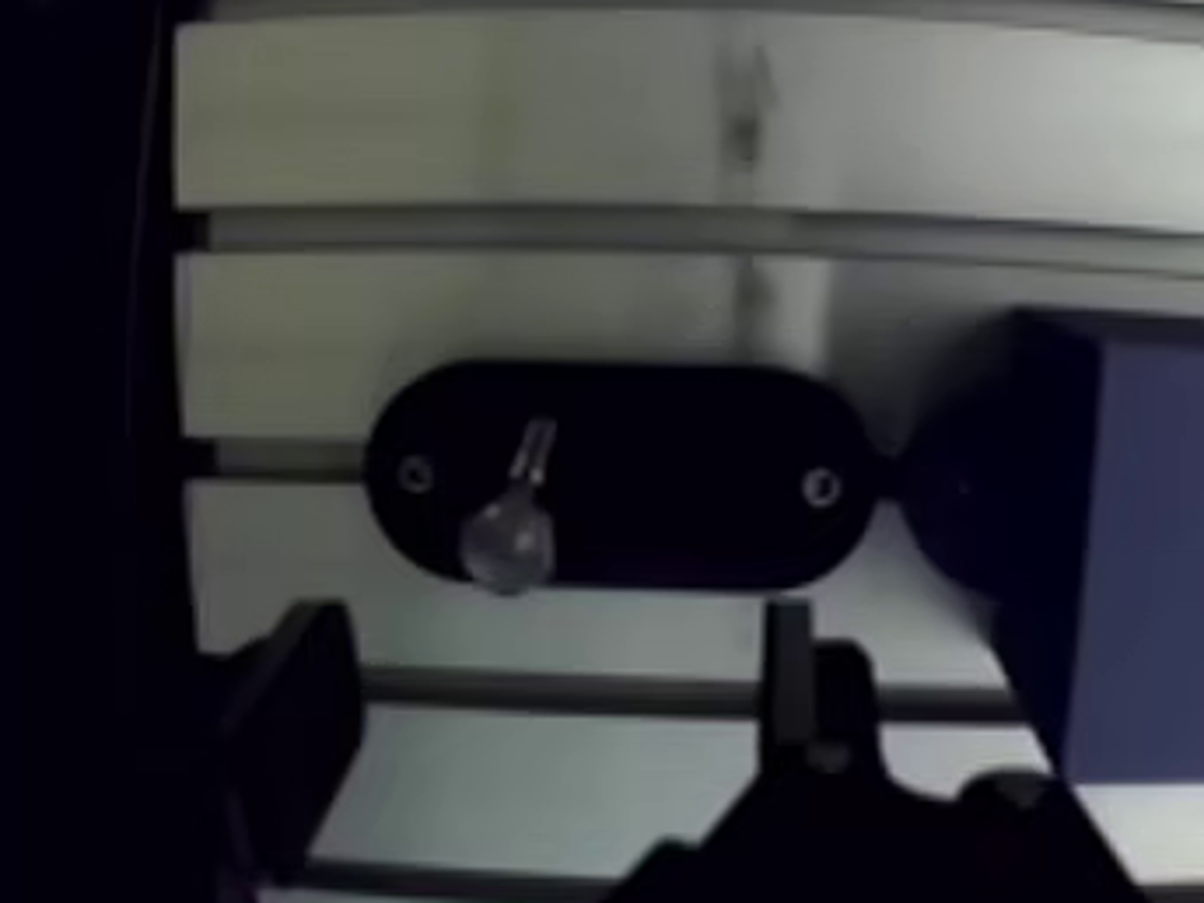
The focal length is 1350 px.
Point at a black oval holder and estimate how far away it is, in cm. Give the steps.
Position in the image: (715, 484)
Edges: (365, 471), (886, 481)
Size in the image = sqrt((886 - 365)^2 + (481 - 471)^2) = 521 px
True size: about 10.6 cm
Distance = focal length * true size / size in the image = 1350 * 10.6 / 521 = 27.5 cm
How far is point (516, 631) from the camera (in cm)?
28.3
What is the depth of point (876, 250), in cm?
27.3
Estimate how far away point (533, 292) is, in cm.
26.8
